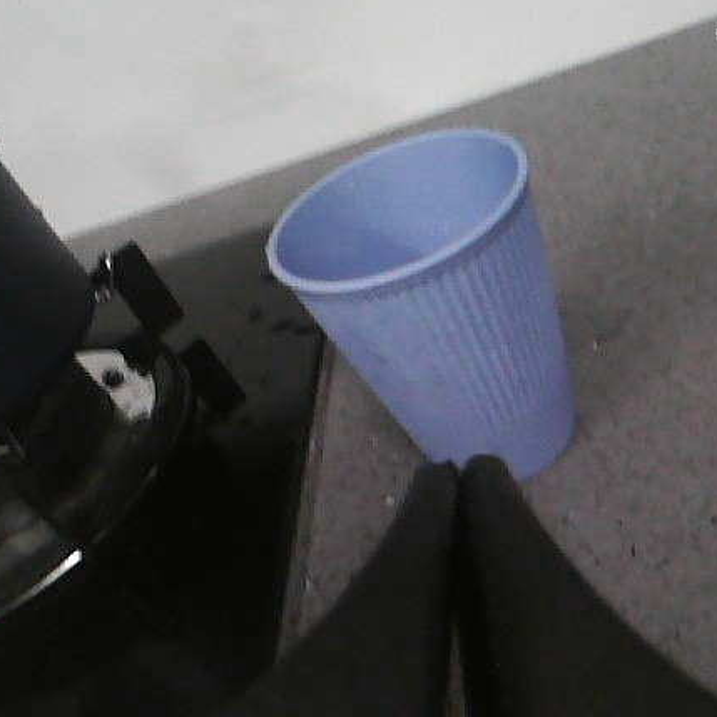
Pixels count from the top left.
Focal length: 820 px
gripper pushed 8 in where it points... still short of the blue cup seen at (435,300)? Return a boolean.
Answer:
false
